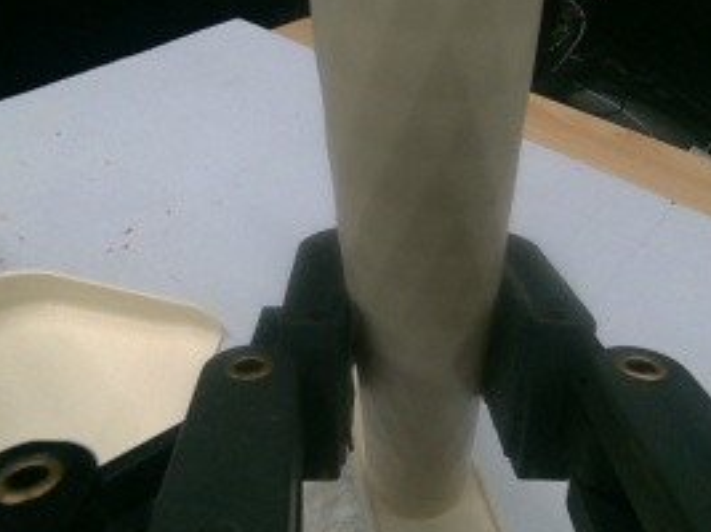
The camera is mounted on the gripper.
1. which of the point at (59,437) and the point at (555,174) does the camera see from farther away
Looks like the point at (555,174).
2. Who is nearer to the camera, the point at (43,277) or the point at (552,496)?
The point at (552,496).
3. Find the distance between the point at (262,219) and the camera.
About 12.4 in from the camera.
4. What distance is the point at (600,174) from the camera at?
Estimated at 13.9 in.
5. Estimate the real-world distance between the point at (555,174) and the point at (552,496).
About 8.2 in, straight-line.
